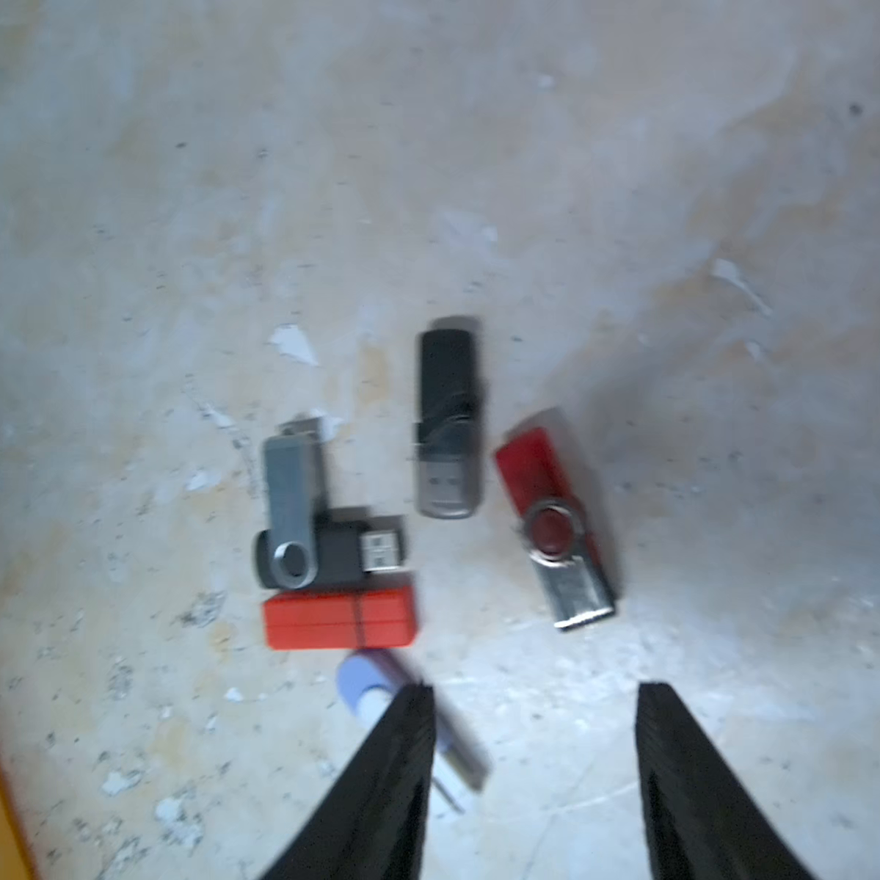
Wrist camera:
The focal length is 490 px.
Question: How far is it, along the gripper's heading, from the fingertips to the red drive at (558,539)?
Answer: 5.2 centimeters more.

Question: How far do I shift left or right to line up with the red drive at (558,539)?
Answer: 0.9 centimeters right.

